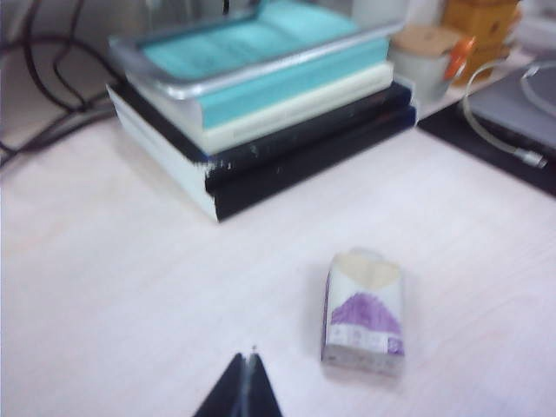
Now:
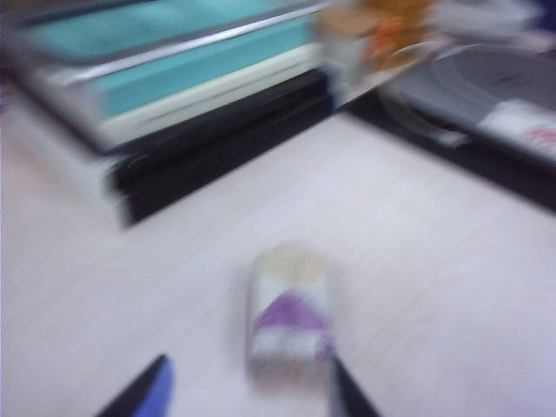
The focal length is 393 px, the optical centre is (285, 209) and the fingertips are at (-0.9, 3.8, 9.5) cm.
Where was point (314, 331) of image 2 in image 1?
[385, 331]
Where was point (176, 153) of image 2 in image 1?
[267, 159]
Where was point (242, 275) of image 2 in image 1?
[320, 272]
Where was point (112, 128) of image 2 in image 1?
[214, 135]
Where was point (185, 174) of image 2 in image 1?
[272, 177]
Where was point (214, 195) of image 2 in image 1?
[296, 198]
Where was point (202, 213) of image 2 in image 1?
[285, 213]
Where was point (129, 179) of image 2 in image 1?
[226, 179]
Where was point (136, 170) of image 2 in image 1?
[233, 172]
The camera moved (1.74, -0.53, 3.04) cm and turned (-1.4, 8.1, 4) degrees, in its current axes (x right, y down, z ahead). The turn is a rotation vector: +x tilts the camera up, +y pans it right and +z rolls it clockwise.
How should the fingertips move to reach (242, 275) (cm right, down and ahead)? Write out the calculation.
Match in image 1: (320, 272)
Lens distortion: small
With the camera's turn undone = (320, 272) rotated by (1.4, -8.1, -4) degrees = (268, 261)
Shift in x = 268 - 242 = 26 px
Pixels from centre = 268 - 285 = -17 px
Depth = (focal length * move right - pixels from centre * move ahead) / shift = (393 * 1.74 - (-17) * 3.04) / 26 = (683.82 - (-51.68)) / 26 = 735.5 / 26 = 28.3 cm
Right of the camera = (x - centre x) * depth / focal length = (242 - 285) * 28.3 / 393 = -3.1 cm
Down from the camera = (y - centre y) * depth / focal length = (275 - 209) * 28.3 / 393 = 4.8 cm
Offset = (right, down, depth) - fingertips = (-3.1, 4.8, 28.3) - (-0.9, 3.8, 9.5) = (-2.2, 1.0, 18.8) cm
Would closing now pinch that exact spot? no
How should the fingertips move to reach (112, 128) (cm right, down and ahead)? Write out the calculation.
Match in image 1: (214, 135)
Lens distortion: small
With the camera's turn undone = (214, 135) rotated by (1.4, -8.1, -4) degrees = (149, 129)
Shift in x = 149 - 112 = 37 px
Pixels from centre = 149 - 285 = -136 px
Depth = (focal length * move right - pixels from centre * move ahead) / shift = (393 * 1.74 - (-136) * 3.04) / 37 = (683.82 - (-413.44)) / 37 = 1097.26 / 37 = 29.7 cm
Right of the camera = (x - centre x) * depth / focal length = (112 - 285) * 29.7 / 393 = -13.1 cm
Down from the camera = (y - centre y) * depth / focal length = (128 - 209) * 29.7 / 393 = -6.1 cm
Offset = (right, down, depth) - fingertips = (-13.1, -6.1, 29.7) - (-0.9, 3.8, 9.5) = (-12.2, -9.9, 20.2) cm
Would closing now pinch that exact spot? no
